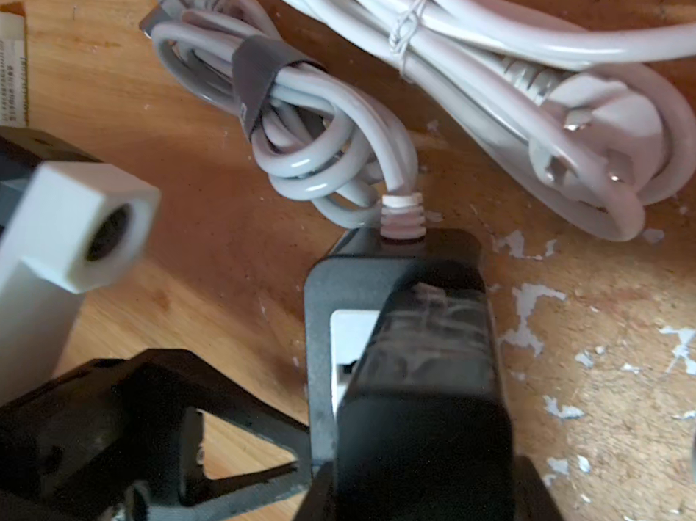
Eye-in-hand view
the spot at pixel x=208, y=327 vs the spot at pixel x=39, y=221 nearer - The spot at pixel x=39, y=221
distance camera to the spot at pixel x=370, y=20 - 6.4 inches
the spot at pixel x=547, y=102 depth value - 5.0 inches
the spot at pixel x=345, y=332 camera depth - 5.5 inches
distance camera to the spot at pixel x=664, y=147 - 4.7 inches
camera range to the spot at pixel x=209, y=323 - 11.8 inches
